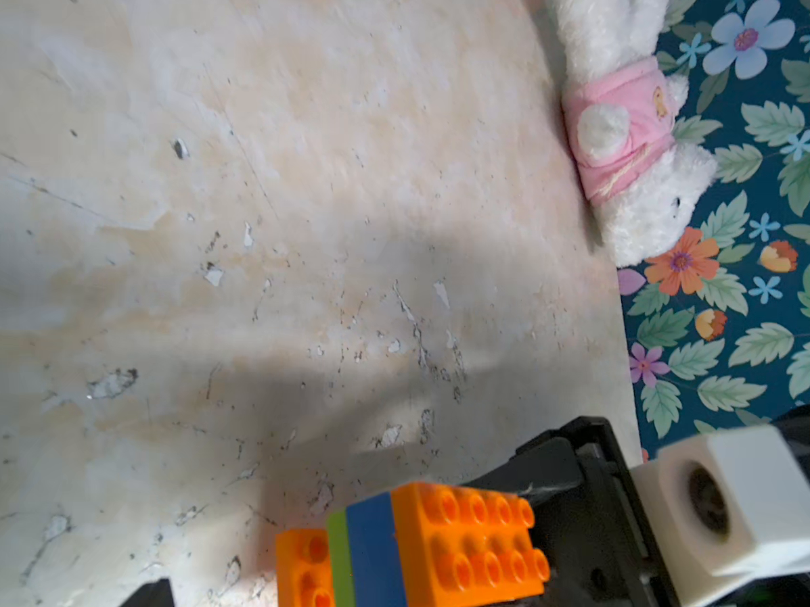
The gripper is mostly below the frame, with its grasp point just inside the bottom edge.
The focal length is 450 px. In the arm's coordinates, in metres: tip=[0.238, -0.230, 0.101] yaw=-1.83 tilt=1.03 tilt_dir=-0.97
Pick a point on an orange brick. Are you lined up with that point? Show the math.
Orange brick: at (470, 560)
Going straight down, the gripper lands at: (170, 552)
Offset right in the image ≈ 0.048 m
Offset up in the image ≈ 0.001 m
Image right, in the arm's axes = (cos(yaw), sin(yaw)) = (cos(-1.83), sin(-1.83)) = (-0.256, -0.967)
Image up, in the arm's axes = (-sin(yaw), cos(yaw)) = (0.967, -0.256)
Move = offset right * image right + offset up * image up = 0.048 * (-0.256, -0.967) + 0.001 * (0.967, -0.256) = (-0.011, -0.047) m
Target = tip + move = (0.238, -0.230) + (-0.011, -0.047) = (0.227, -0.277) m
Distance to move = sqrt((-0.011)^2 + (-0.047)^2) = 0.048 m
Lined up (within 0.02 m)? 0.048 >= 0.02, so no
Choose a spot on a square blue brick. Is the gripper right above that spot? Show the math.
Square blue brick: at (371, 523)
Going straight down, the gripper lands at: (170, 552)
Offset right in the image ≈ 0.031 m
Offset up in the image ≈ 0.011 m
Image right, in the arm's axes = (cos(yaw), sin(yaw)) = (cos(-1.83), sin(-1.83)) = (-0.256, -0.967)
Image up, in the arm's axes = (-sin(yaw), cos(yaw)) = (0.967, -0.256)
Move = offset right * image right + offset up * image up = 0.031 * (-0.256, -0.967) + 0.011 * (0.967, -0.256) = (0.003, -0.033) m
Target = tip + move = (0.238, -0.230) + (0.003, -0.033) = (0.241, -0.263) m
Distance to move = sqrt(0.003^2 + (-0.033)^2) = 0.033 m
Lined up (within 0.02 m)? 0.033 >= 0.02, so no
